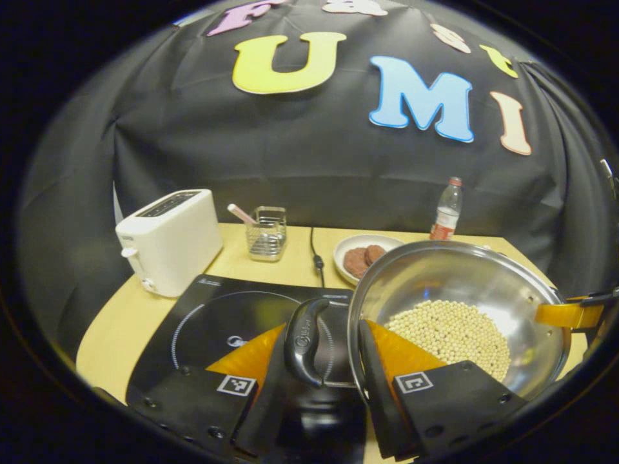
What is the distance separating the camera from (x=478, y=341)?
14.3cm

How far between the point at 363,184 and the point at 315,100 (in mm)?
314

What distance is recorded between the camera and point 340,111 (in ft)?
1.540

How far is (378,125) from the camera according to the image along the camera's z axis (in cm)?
48.4

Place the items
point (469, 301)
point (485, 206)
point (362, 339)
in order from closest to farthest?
point (362, 339) → point (469, 301) → point (485, 206)

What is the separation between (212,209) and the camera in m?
0.459

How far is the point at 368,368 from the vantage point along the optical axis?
0.255ft

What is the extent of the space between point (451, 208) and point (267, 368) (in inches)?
21.22

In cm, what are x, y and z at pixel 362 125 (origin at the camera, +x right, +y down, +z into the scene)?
(14.1, -33.6, 48.8)

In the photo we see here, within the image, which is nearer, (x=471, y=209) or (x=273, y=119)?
(x=273, y=119)

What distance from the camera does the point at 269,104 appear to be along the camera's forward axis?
17.98 inches

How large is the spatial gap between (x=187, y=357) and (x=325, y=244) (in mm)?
447

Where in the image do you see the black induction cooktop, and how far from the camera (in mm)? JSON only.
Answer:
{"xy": [218, 323], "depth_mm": 236}

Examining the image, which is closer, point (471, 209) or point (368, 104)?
point (368, 104)

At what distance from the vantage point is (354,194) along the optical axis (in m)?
0.590

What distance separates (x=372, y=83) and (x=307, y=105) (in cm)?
20.6

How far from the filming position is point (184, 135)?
0.484m

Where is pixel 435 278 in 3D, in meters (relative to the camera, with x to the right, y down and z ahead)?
(0.162, 0.068, 0.223)

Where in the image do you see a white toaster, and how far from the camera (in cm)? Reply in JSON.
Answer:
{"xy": [170, 240], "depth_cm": 31.1}
